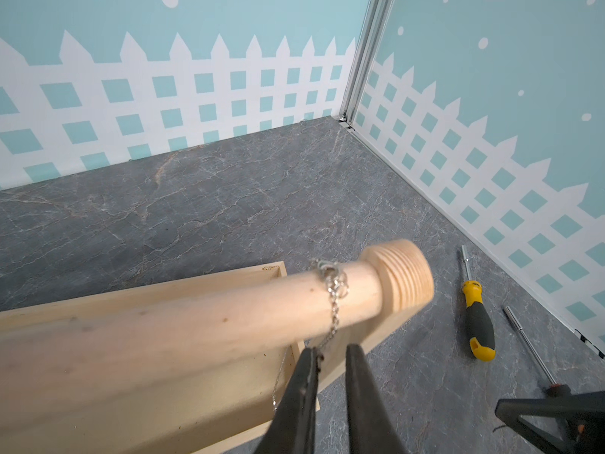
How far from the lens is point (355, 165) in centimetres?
53.0

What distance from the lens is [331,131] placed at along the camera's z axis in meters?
0.588

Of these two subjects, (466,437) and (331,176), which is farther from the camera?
(331,176)

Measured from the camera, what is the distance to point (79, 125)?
0.386 metres

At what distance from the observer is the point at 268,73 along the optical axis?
491 millimetres

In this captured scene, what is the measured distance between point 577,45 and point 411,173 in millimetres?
331

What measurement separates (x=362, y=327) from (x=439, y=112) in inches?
21.48

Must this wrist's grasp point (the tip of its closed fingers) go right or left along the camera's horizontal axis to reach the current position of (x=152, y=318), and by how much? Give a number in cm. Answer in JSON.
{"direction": "left", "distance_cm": 4.4}

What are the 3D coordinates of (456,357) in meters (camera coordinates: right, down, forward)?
(0.206, 0.162, 0.321)

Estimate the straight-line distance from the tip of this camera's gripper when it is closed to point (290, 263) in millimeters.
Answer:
270

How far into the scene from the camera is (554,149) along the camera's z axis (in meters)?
0.367

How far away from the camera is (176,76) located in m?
0.411

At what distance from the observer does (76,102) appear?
368 millimetres

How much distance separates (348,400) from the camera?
7.4 centimetres

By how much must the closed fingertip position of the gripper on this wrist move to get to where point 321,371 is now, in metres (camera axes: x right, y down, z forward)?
(0.002, 0.028, 0.049)

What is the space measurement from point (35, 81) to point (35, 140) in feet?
0.252

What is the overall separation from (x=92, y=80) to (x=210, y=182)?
18.5cm

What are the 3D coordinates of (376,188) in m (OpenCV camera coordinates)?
(0.151, -0.073, 0.497)

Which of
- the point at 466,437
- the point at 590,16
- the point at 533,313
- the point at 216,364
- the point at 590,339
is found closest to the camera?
the point at 216,364

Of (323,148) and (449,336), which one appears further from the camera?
(323,148)

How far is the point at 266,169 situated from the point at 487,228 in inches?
18.31

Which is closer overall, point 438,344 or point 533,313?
point 438,344

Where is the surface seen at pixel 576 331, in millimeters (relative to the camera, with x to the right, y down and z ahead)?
(497, 178, 415)

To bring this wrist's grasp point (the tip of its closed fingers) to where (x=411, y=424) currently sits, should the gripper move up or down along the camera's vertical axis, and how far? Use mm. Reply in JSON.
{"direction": "down", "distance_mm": 154}

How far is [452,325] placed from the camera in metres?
0.347

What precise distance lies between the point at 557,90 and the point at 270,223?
47.6 cm

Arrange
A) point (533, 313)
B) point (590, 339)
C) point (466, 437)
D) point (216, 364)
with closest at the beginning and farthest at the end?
1. point (216, 364)
2. point (466, 437)
3. point (533, 313)
4. point (590, 339)
